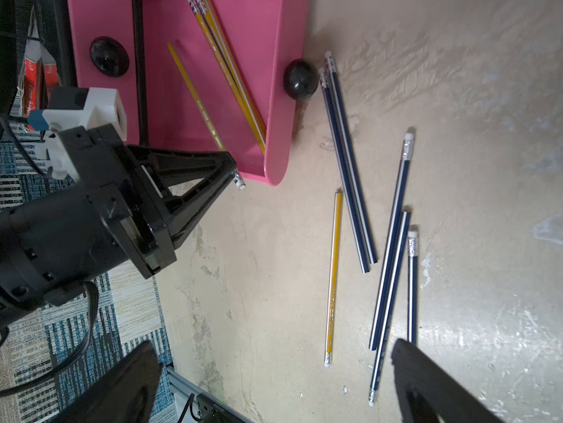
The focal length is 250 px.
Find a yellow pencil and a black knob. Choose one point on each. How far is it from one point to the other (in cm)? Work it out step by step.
Yellow pencil: at (338, 195), depth ≈ 24.9 cm
Black knob: at (109, 55), depth ≈ 22.2 cm
Gap in the image plane ≈ 24.3 cm
Depth gap = 24.9 - 22.2 = 2.7 cm
Total distance = √(gap in the image plane² + depth gap²) = √(24.3² + 2.7²) = 24.4 cm
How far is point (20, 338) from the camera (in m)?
0.577
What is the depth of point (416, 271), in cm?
20.8
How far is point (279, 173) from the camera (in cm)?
25.1
